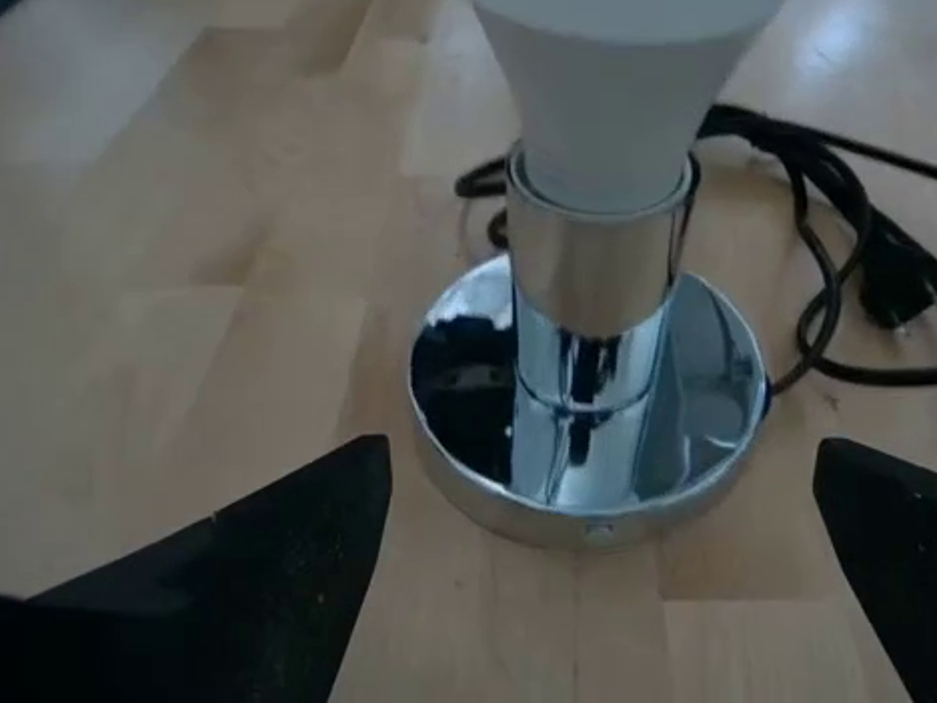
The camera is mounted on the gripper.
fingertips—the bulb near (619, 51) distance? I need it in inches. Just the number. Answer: 2.4
